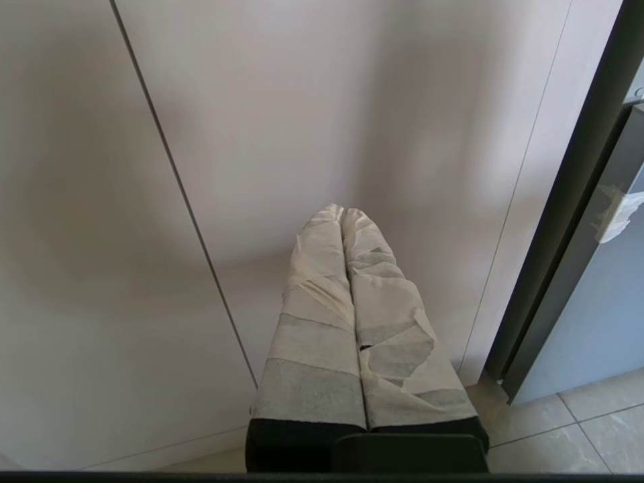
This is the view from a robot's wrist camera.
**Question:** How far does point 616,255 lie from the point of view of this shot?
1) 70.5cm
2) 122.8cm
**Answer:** 1

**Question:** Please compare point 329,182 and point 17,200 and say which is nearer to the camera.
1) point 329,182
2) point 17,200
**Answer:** 2

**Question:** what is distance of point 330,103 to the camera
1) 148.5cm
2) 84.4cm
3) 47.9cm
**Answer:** 3

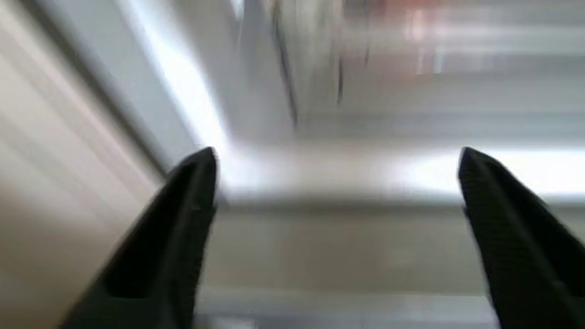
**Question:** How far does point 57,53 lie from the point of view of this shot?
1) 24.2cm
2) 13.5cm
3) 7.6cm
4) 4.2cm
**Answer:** 1

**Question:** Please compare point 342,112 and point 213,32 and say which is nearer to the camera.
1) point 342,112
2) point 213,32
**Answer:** 2

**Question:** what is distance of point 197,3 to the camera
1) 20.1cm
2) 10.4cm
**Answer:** 1

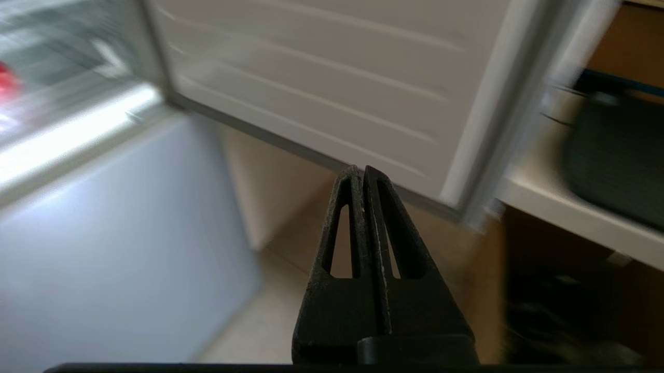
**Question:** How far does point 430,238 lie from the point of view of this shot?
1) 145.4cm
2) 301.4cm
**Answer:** 1

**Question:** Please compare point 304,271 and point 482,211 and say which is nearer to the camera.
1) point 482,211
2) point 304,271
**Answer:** 1

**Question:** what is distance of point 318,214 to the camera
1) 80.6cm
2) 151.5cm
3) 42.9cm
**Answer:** 2

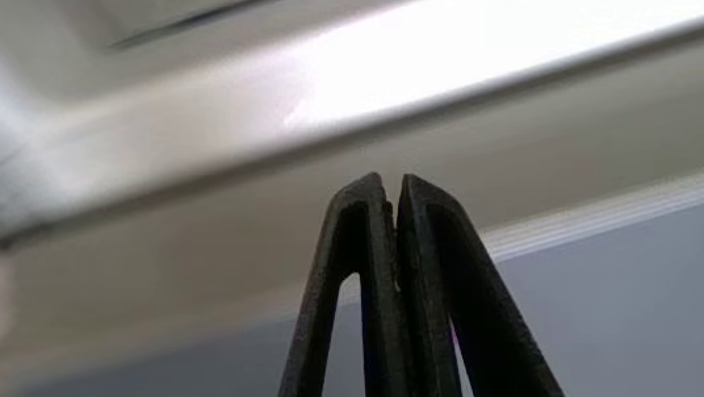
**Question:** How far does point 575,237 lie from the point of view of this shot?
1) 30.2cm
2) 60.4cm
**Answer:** 1

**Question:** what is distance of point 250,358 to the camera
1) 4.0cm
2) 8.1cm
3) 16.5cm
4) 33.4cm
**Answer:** 4

